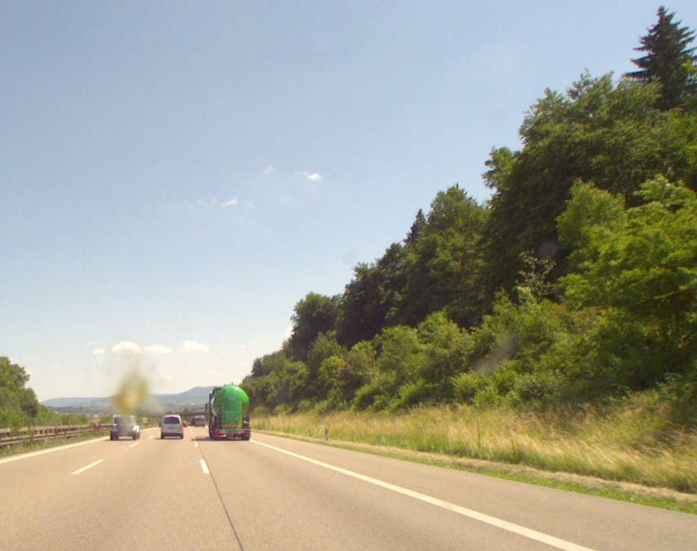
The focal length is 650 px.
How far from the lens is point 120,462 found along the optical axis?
65.5 feet

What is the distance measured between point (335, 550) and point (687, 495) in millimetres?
7803

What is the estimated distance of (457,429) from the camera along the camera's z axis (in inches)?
1030

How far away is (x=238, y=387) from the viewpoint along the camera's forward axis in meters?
43.0

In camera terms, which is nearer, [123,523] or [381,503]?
[123,523]

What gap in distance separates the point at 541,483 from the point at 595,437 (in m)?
4.73

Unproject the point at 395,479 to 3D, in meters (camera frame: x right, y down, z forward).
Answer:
(1.02, 4.62, 15.24)

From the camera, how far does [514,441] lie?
21430 millimetres

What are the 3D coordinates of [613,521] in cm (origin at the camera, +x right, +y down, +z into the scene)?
(351, 339, 981)

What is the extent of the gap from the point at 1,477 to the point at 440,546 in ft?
39.8

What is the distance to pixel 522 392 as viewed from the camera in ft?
94.6

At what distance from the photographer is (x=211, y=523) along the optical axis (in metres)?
8.49

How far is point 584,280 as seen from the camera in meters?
27.6

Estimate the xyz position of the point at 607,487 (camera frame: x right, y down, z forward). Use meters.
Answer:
(4.85, 4.17, 14.02)

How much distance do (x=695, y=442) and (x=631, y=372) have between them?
653cm

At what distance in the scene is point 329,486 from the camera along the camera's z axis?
13.5m

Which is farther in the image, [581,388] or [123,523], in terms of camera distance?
[581,388]

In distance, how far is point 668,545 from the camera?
8031 millimetres

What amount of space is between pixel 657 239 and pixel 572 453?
8.88m

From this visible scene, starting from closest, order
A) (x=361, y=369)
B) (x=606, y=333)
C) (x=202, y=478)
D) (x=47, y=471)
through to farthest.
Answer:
(x=202, y=478)
(x=47, y=471)
(x=606, y=333)
(x=361, y=369)

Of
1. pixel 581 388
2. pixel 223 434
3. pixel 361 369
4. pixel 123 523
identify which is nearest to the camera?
pixel 123 523

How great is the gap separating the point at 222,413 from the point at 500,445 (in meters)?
24.7

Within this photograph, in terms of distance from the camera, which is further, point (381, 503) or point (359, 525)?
point (381, 503)
